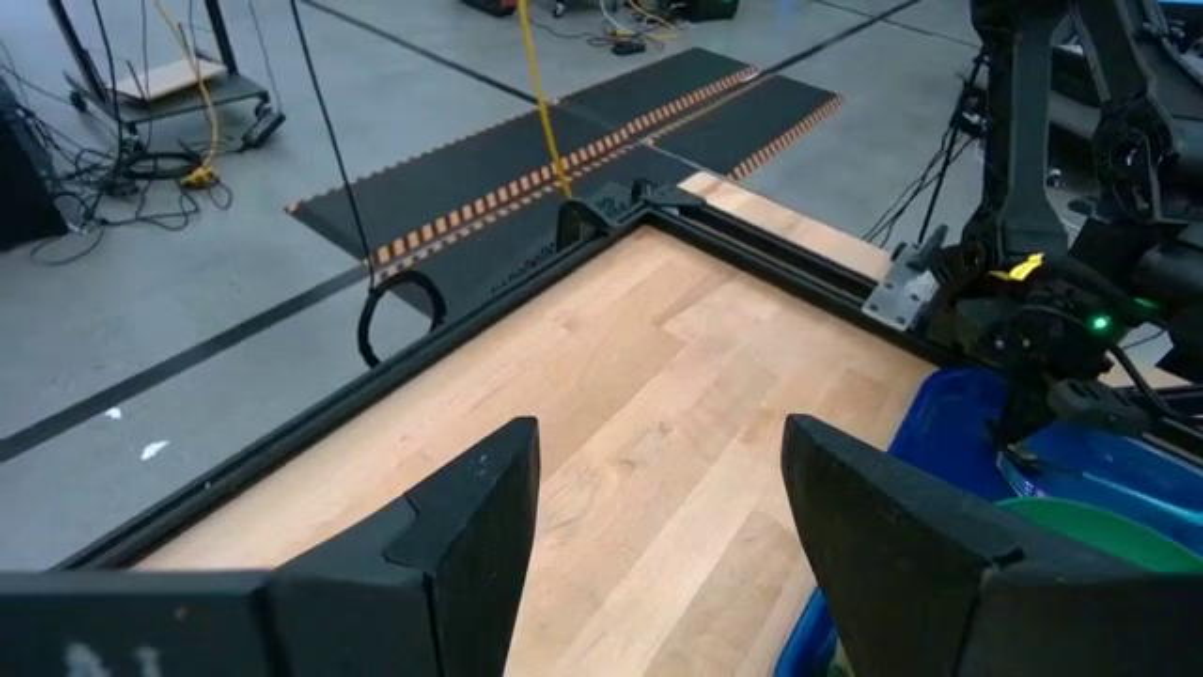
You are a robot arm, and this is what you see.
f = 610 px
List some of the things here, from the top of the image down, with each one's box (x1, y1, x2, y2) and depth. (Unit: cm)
black wheeled stand: [49, 0, 273, 145]; 242.8 cm
black floor mat: [654, 75, 842, 179]; 299.6 cm
blue plastic bin: [774, 369, 1203, 677]; 55.6 cm
green bowl: [998, 496, 1203, 574]; 45.3 cm

